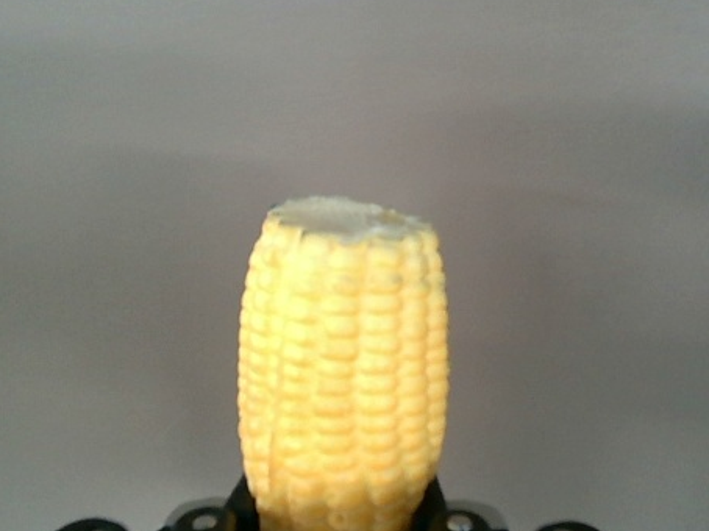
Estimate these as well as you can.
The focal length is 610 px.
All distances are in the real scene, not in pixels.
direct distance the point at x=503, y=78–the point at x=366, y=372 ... 0.14m
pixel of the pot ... No pot in view
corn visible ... Yes
